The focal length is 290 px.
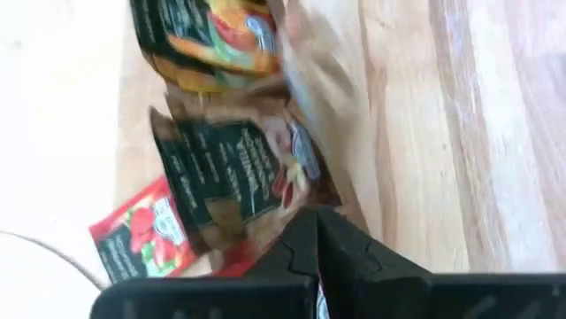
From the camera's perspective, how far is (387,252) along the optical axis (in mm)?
67

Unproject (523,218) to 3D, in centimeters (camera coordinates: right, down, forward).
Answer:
(13.8, 3.2, 16.4)

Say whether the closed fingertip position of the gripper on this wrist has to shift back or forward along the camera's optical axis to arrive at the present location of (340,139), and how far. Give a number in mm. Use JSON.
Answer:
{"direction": "forward", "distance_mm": 79}

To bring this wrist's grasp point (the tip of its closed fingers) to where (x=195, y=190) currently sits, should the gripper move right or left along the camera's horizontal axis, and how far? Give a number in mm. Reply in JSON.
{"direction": "left", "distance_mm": 48}

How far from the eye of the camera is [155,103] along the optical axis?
8.40 inches

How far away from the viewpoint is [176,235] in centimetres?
19.1

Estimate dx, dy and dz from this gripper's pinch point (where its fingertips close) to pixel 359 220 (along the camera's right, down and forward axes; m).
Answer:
(0.036, 0.017, 0.068)

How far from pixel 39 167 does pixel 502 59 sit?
1.112 feet

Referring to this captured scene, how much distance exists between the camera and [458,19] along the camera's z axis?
192 millimetres

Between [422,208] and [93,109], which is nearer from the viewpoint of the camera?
[422,208]

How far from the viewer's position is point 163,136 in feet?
0.393

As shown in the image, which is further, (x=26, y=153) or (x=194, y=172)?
(x=26, y=153)

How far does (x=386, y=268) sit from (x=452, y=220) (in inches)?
5.32

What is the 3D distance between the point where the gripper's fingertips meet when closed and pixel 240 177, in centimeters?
3.8

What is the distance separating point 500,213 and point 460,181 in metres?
0.028

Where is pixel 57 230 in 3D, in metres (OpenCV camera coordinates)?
(-0.166, 0.050, 0.206)

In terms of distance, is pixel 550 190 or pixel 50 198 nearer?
pixel 550 190

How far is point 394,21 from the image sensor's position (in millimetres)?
198

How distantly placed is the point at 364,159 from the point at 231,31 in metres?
0.109

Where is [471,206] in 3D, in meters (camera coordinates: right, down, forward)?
(0.111, 0.026, 0.170)

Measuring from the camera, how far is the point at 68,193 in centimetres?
21.0

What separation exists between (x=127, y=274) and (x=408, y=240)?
0.182m

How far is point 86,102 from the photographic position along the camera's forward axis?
22.2cm

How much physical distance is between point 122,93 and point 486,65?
0.259 m

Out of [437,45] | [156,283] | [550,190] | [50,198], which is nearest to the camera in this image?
[156,283]

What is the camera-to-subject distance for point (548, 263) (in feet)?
0.520

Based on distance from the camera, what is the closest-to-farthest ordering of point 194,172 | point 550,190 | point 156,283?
point 156,283 < point 194,172 < point 550,190
